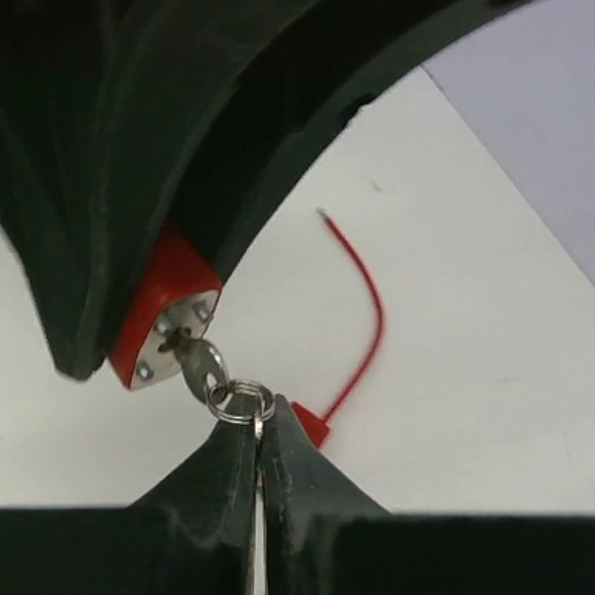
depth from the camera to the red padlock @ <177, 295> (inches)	4.7
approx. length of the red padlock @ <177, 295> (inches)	1.3
